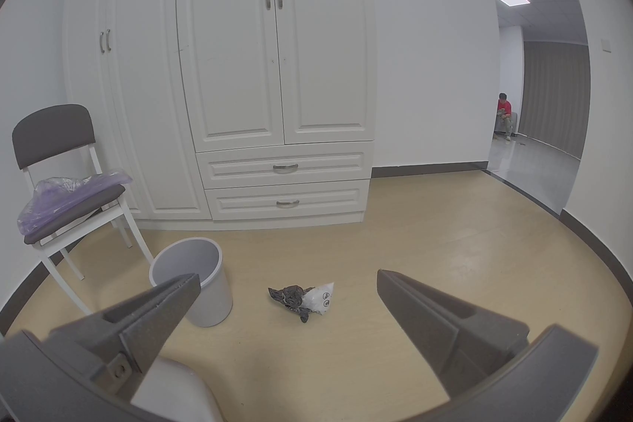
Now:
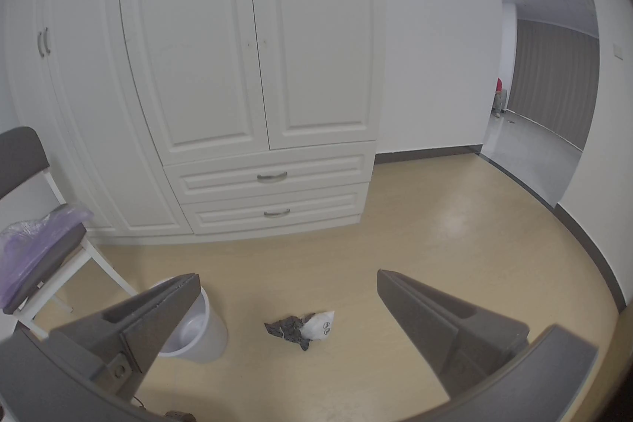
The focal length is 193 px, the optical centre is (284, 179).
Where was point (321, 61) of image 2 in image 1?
[326, 75]
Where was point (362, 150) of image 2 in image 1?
[361, 149]
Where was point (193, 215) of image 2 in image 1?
[214, 201]
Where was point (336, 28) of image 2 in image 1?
[338, 50]
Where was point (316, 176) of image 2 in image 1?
[323, 170]
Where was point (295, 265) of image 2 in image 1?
[301, 251]
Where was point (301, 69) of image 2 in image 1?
[311, 80]
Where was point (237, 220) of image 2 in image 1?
[252, 208]
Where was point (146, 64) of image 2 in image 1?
[194, 70]
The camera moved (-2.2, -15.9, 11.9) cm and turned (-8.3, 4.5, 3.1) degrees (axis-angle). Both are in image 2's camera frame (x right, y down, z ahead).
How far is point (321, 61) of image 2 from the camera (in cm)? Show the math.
Same point in image 1: (326, 75)
Lens distortion: too large to triangulate
Depth ≈ 51.2 cm
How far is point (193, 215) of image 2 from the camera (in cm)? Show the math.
Same point in image 1: (214, 201)
Lens distortion: too large to triangulate
Depth ≈ 77.3 cm
